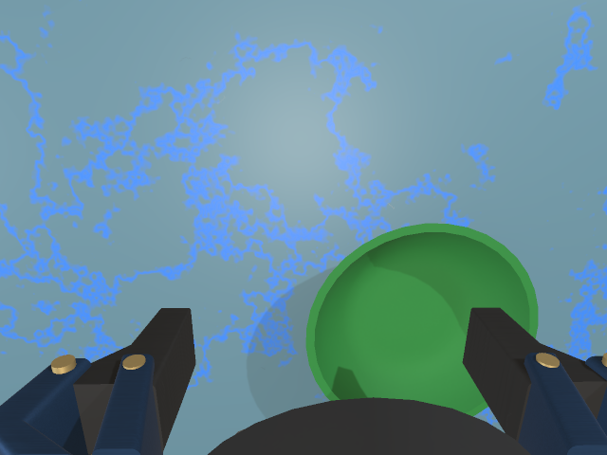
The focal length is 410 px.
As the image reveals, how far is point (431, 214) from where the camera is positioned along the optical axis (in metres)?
0.15

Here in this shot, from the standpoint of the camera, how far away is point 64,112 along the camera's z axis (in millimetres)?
136

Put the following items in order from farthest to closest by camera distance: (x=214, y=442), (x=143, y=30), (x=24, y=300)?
(x=214, y=442)
(x=24, y=300)
(x=143, y=30)

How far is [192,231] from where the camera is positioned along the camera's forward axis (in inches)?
5.90

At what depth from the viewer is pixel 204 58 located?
0.13m

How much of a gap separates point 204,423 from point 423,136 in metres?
0.14

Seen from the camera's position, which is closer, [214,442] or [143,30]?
[143,30]

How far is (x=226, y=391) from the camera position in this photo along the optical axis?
17.0cm

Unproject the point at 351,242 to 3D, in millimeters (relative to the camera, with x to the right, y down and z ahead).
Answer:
(18, 6, 154)

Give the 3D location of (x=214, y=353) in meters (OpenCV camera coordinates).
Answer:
(-0.035, 0.050, 0.164)

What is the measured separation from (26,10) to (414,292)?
0.527 feet

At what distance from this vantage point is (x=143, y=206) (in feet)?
0.48

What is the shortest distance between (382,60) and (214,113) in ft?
0.19

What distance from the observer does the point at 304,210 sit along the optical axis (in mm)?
150

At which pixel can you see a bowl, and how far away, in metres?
(413,315), 0.160 metres

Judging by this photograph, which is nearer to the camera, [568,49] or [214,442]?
[568,49]

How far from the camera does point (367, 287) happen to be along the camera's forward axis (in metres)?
0.16

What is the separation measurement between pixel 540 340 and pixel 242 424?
0.425 feet
